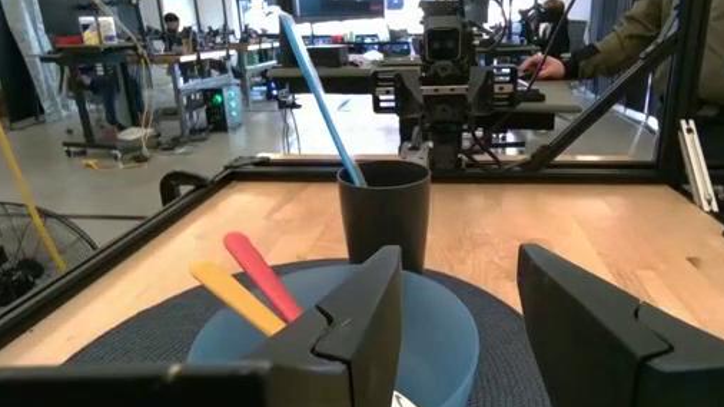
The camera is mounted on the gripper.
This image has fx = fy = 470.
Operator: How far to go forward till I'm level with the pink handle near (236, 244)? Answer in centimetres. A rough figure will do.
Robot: about 20 centimetres
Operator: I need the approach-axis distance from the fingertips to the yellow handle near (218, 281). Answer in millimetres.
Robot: about 169 millimetres
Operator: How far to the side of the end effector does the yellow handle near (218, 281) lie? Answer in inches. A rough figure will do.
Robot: left by 6 inches
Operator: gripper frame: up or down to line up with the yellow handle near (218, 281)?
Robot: down
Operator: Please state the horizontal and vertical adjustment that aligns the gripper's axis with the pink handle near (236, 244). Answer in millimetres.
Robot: left by 141 millimetres and down by 104 millimetres
